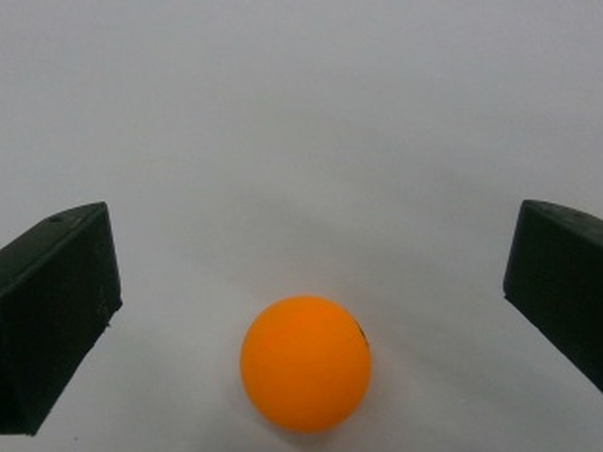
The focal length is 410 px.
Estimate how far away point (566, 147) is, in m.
0.16
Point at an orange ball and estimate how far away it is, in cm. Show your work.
Location: (306, 355)
Edges: (275, 423), (335, 303)
Size in pixels = √((335 - 275)² + (423 - 303)²) = 134 px
Real size ≈ 3.9 cm
Depth = focal length × real size / size in pixels = 410 × 3.9 / 134 = 11.9 cm
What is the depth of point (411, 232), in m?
0.16
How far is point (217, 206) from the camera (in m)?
0.18
